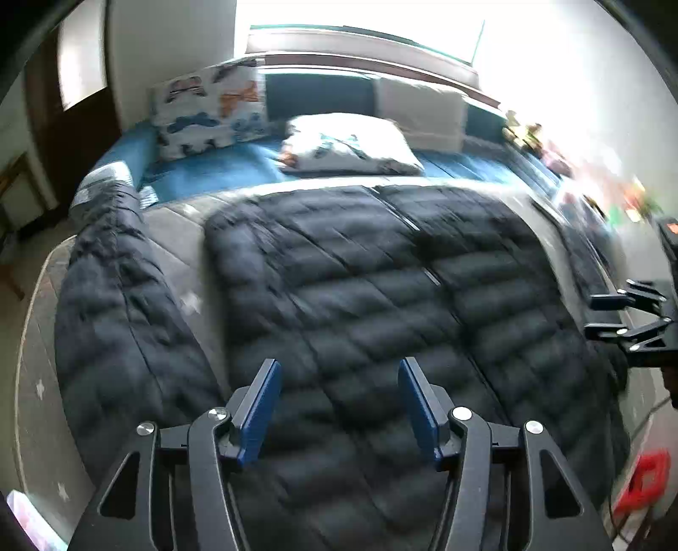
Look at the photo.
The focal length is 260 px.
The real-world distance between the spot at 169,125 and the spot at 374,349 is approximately 142 cm.
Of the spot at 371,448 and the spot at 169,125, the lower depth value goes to the spot at 371,448.
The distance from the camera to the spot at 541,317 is 27 cm.
